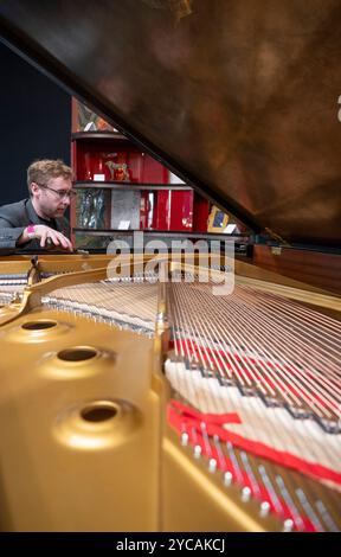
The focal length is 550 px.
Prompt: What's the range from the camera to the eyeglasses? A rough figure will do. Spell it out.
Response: six feet

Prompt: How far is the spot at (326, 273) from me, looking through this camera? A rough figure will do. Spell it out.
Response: four feet

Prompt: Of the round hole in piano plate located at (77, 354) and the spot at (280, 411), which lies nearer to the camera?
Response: the spot at (280, 411)

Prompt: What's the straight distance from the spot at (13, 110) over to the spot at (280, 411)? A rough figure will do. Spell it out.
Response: eight feet

